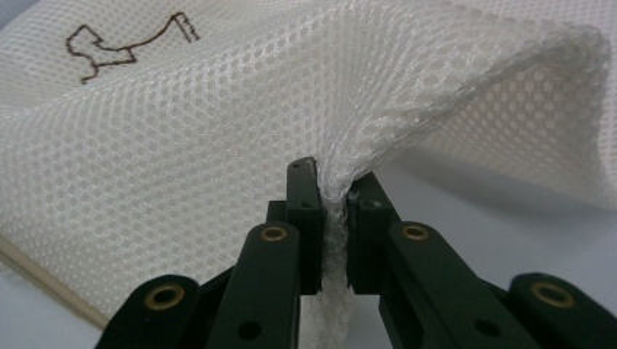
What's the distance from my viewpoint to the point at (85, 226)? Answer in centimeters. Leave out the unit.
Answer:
16.4
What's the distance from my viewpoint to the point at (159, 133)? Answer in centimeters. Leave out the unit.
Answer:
15.5
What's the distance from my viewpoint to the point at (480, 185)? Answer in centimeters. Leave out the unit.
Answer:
16.1
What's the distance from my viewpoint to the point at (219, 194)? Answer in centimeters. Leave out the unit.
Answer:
15.8
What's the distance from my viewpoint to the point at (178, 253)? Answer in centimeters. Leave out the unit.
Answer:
16.2
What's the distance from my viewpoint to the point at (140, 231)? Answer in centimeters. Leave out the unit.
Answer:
16.3
